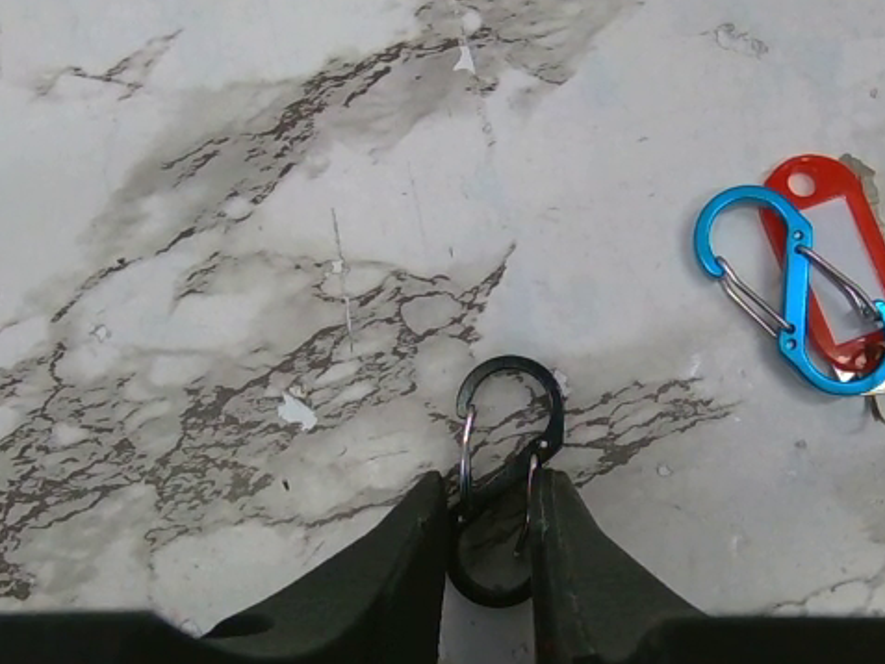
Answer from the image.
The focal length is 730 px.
With the wrist camera held in place, toward which side should the red key tag be moved to centre it horizontally in the image?
Answer: left
In this photo, is the blue clip on the right or the left side of the gripper?
Answer: right
The blue clip is the goal: which vertical direction on screen gets the red key tag there?
Answer: down
